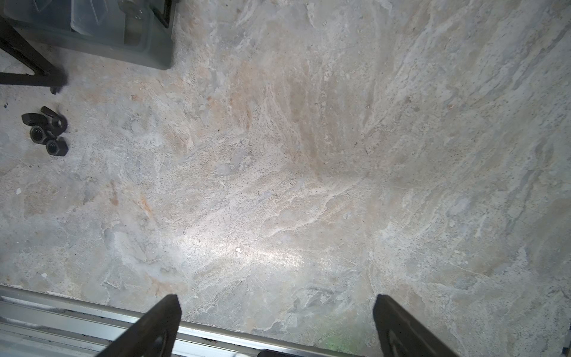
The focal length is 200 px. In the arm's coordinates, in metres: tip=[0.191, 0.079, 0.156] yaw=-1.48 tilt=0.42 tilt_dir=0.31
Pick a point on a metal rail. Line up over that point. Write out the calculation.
Metal rail: pixel (92, 311)
Where the gripper would land: (285, 228)
Error right in the picture ≈ -0.265 m
Error up in the picture ≈ -0.111 m
Picture right, in the arm's axes = (cos(yaw), sin(yaw)) = (cos(-1.48), sin(-1.48)) = (0.091, -0.996)
Picture up, in the arm's axes = (-sin(yaw), cos(yaw)) = (0.996, 0.091)
Move = error right × picture right + error up × picture up = -0.265 × (0.091, -0.996) + (-0.111) × (0.996, 0.091) = (-0.135, 0.254) m
Goal = tip + move = (0.191, 0.079) + (-0.135, 0.254) = (0.056, 0.333) m
Length of the move = √((-0.135)² + 0.254²) = 0.288 m
Lined up already (within 0.02 m)? 0.288 ≥ 0.02, so no
